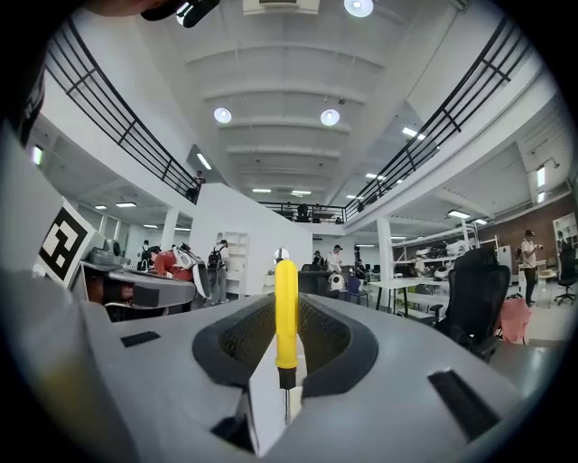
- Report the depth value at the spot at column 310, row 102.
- Around 3.78 metres
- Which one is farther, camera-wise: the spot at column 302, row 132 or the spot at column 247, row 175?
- The spot at column 247, row 175
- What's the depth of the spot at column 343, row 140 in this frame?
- Around 5.18 metres
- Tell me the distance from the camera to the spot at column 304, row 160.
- Around 6.57 metres
